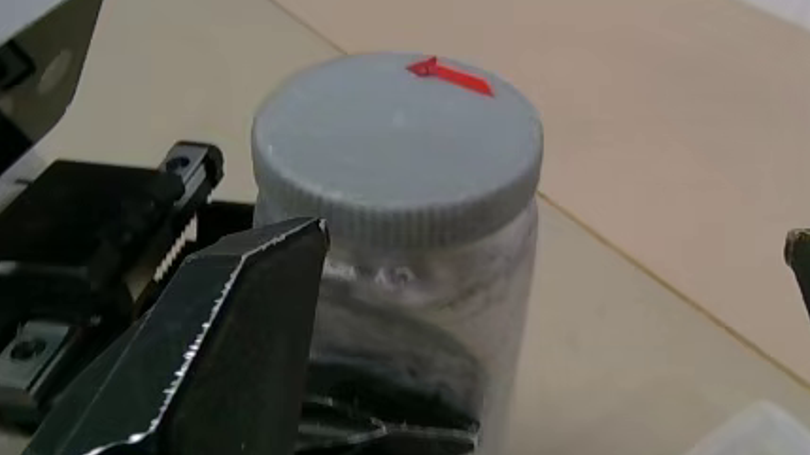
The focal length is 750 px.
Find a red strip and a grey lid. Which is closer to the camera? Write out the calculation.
Red strip: pixel (427, 67), depth ~ 14.5 cm
Grey lid: pixel (410, 161), depth ~ 11.8 cm
Depths: 11.8 < 14.5
Answer: grey lid
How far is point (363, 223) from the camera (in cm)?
11.2
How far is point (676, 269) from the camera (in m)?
0.367
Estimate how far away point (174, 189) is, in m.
0.157
